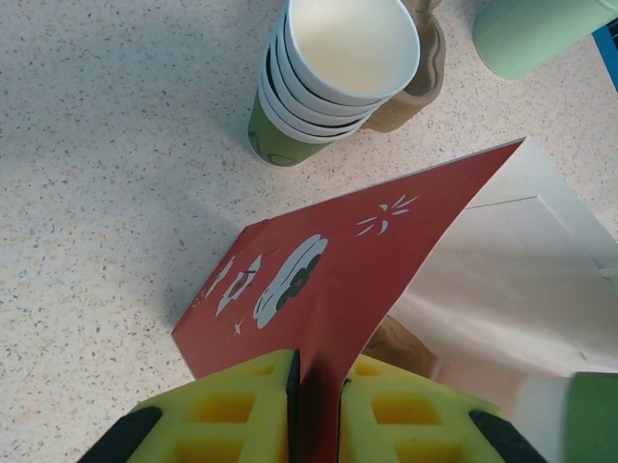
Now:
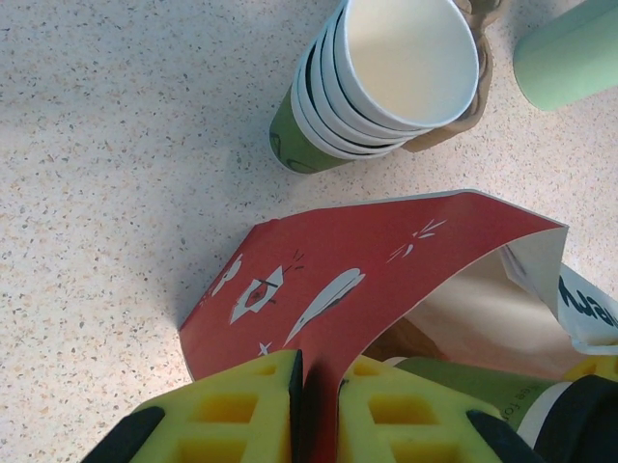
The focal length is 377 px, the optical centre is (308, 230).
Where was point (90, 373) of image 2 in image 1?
[111, 374]
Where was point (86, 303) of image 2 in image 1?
[100, 309]
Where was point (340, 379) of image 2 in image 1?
on the gripper
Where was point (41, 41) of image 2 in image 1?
[30, 79]
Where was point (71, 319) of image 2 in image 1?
[88, 326]
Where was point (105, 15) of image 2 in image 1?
[85, 48]
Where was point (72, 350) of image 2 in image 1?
[93, 354]
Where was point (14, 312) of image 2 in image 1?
[36, 324]
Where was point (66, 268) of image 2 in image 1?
[77, 280]
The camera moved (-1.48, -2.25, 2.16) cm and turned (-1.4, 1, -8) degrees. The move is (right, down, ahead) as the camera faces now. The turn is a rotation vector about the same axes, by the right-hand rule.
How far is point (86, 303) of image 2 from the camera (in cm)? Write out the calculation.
In image 1: (100, 309)
Lens distortion: small
Corrected for the turn = (100, 309) rotated by (1.4, -1, 8) degrees = (84, 270)
Disparity in y = 270 - 303 = -33 px
Pixels from centre = 270 - 230 = 40 px
Depth = (focal length * move down - pixels from centre * move ahead) / disparity = (377 * (-2.25) - 40 * 2.16) / (-33) = (-848.25 - 86.4) / (-33) = -934.65 / (-33) = 28.3 cm
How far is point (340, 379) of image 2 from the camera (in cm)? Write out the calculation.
In image 1: it moves with the camera, so can't triangulate
Estimated depth: about 7.5 cm
